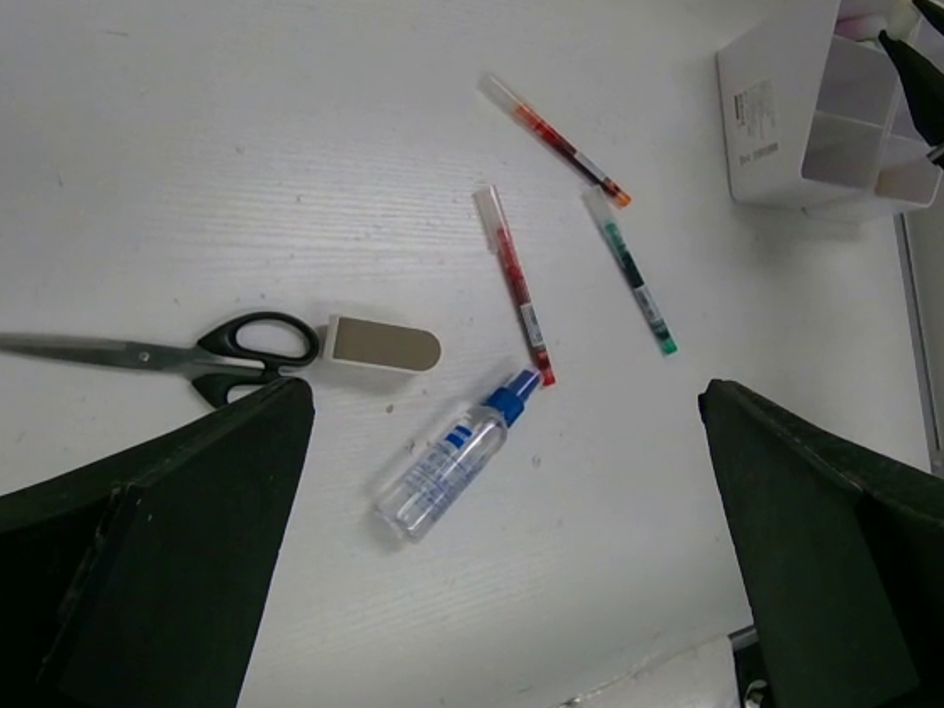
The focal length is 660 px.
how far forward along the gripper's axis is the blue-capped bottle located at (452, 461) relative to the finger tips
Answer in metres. 0.098 metres more.
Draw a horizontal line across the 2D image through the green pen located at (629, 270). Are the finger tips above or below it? The finger tips appear below the green pen located at (629, 270) in the 2D image.
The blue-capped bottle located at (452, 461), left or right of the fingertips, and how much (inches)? I'd say 1.6 inches to the left.
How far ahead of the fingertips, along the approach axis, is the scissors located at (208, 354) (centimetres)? Roughly 12.5 centimetres.
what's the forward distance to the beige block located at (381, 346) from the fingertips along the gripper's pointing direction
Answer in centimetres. Looks like 13.9 centimetres.
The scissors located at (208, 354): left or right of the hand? For the scissors located at (208, 354), it's left.
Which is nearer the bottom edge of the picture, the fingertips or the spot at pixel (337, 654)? The spot at pixel (337, 654) is nearer the bottom of the picture than the fingertips.
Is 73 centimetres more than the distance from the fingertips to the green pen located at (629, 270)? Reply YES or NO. YES
